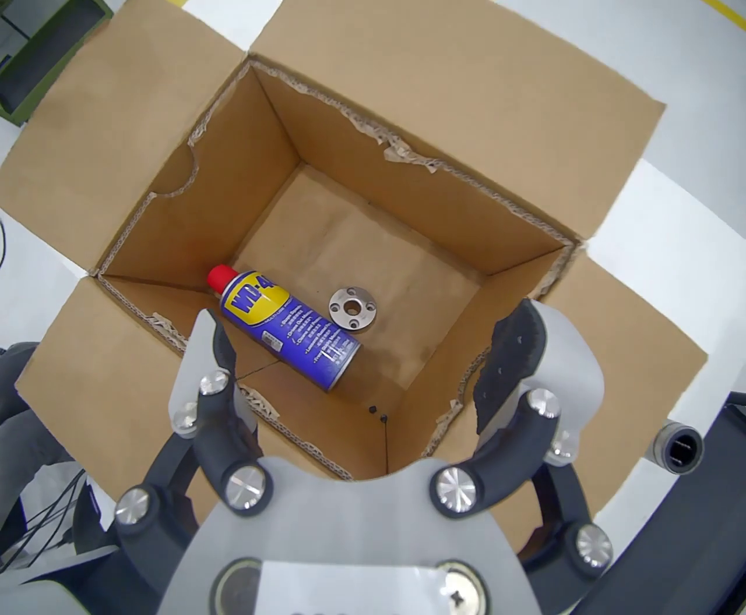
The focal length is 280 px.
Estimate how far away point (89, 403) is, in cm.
20.0
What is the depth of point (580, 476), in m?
0.179
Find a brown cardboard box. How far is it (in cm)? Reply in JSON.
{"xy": [436, 156], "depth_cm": 20.3}
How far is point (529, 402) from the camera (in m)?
0.068
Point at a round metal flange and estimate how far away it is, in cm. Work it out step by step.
Location: (353, 308)
Edges: (328, 308), (376, 308)
Apparent size = 376 − 328 = 48 px
Physical size ≈ 5.6 cm
Distance from the camera = focal length × physical size ÷ apparent size = 280 × 5.6 ÷ 48 = 32.7 cm
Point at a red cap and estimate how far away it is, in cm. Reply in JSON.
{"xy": [218, 278], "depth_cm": 31.5}
